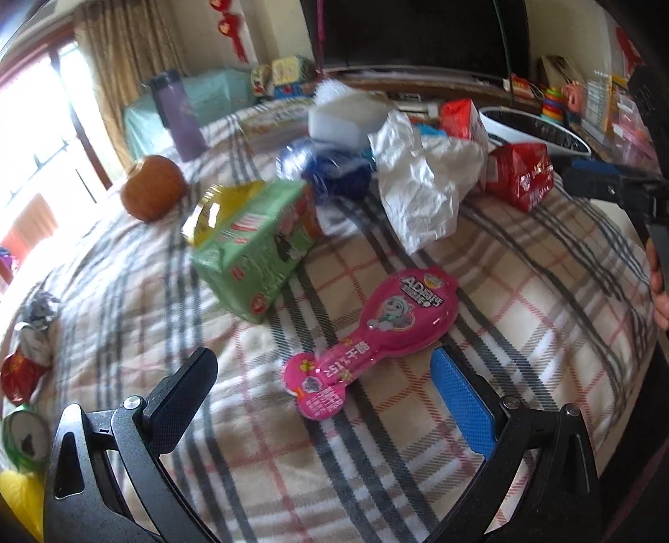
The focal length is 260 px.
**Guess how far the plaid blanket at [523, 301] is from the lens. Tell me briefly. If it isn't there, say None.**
I'd say 11.2 cm.

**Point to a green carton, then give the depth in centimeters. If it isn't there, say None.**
[251, 246], 13.2 cm

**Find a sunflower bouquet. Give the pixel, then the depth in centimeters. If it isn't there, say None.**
None

